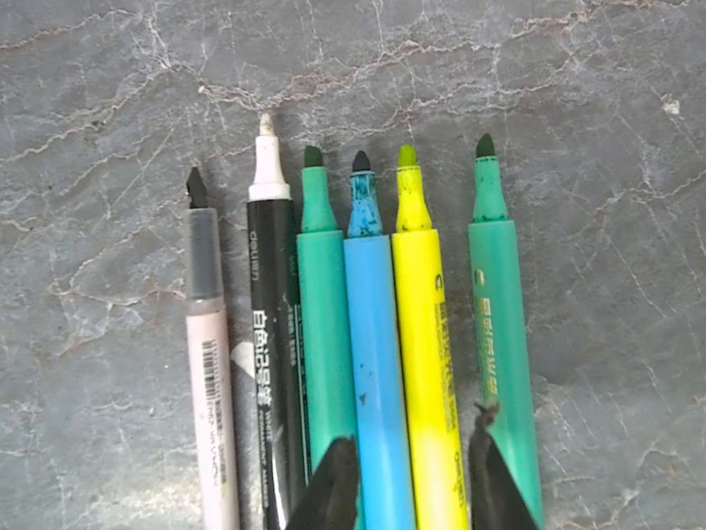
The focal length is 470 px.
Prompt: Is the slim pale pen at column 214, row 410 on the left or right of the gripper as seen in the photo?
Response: Left

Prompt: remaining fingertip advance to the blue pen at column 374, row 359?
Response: 4.4 centimetres

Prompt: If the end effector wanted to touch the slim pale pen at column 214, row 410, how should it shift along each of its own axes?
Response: 5.8 centimetres left / 3.2 centimetres down / 4.1 centimetres forward

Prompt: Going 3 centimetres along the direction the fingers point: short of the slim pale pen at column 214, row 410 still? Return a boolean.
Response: True

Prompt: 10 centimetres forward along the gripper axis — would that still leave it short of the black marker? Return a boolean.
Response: False

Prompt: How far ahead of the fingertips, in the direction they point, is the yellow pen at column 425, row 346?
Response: 4.6 centimetres

